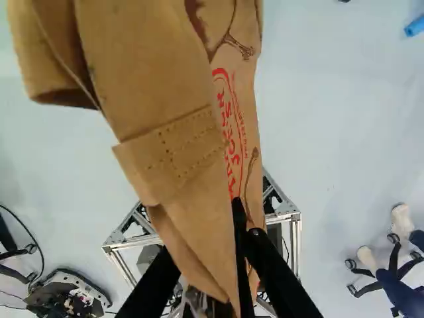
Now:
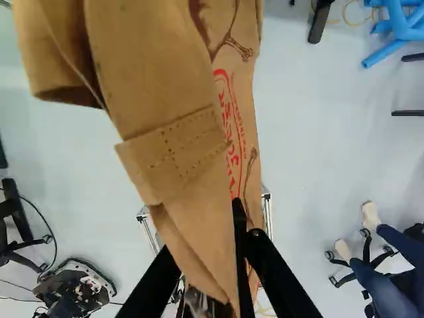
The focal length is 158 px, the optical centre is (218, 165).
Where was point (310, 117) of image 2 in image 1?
[338, 101]
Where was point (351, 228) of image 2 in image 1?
[377, 233]
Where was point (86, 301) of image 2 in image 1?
[78, 314]
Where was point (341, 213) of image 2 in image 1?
[368, 218]
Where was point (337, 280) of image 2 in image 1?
[357, 289]
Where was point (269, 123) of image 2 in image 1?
[285, 109]
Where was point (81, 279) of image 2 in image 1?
[70, 292]
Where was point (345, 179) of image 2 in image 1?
[376, 177]
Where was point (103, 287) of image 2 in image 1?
[95, 299]
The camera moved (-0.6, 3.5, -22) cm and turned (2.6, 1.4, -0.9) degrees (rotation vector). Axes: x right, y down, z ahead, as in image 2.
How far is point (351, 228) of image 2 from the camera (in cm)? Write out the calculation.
Same point in image 1: (377, 233)
Lens distortion: too large to triangulate
Depth by eye ≈ 142.9 cm
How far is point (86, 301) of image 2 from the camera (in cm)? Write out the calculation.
Same point in image 1: (78, 314)
Lens distortion: too large to triangulate
Depth by eye ≈ 132.7 cm
